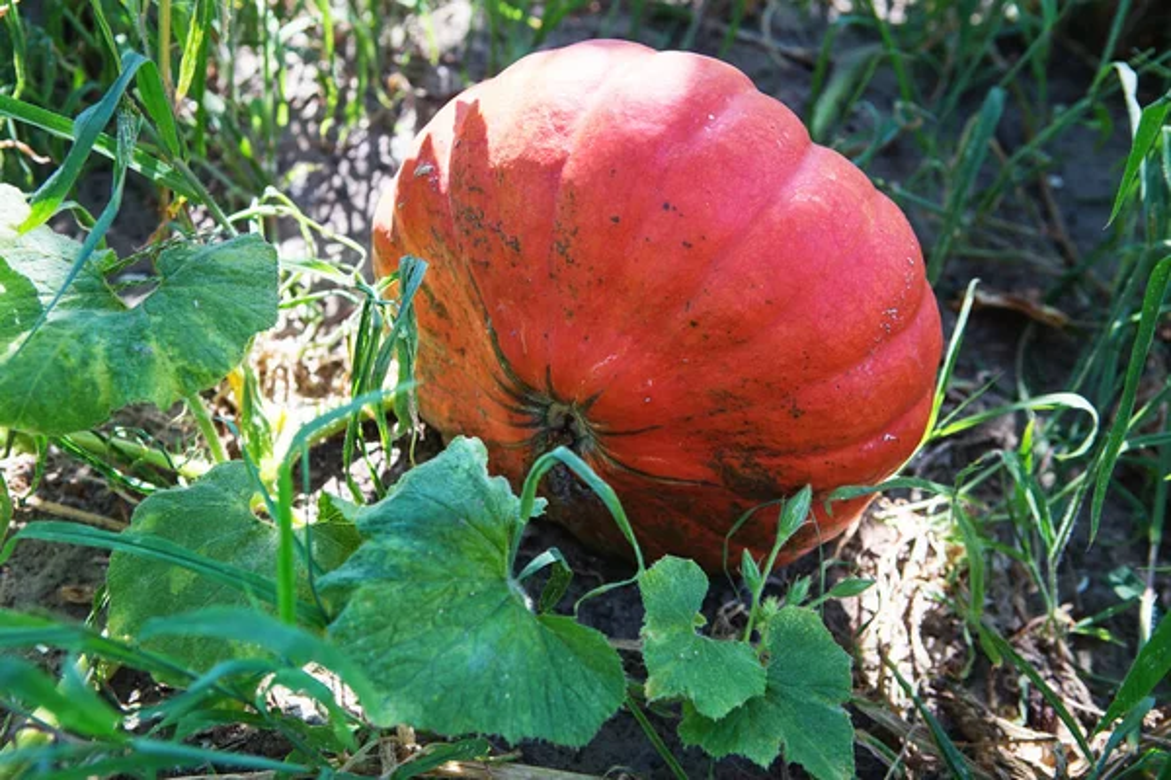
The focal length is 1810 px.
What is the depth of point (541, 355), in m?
0.97
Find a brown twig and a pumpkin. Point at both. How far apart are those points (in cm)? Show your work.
Brown twig: at (75, 513), depth: about 104.4 cm
Pumpkin: at (662, 295), depth: about 95.0 cm
Difference across the image: about 35.6 cm
Depth difference = 104.4 - 95.0 = 9.4 cm
Distance = sqrt(difference across the image^2 + depth difference^2) = sqrt(35.6^2 + 9.4^2) = 36.8 cm
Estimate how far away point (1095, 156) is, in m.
1.52
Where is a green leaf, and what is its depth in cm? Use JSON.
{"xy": [465, 617], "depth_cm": 82.2}
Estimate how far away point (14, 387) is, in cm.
86.2
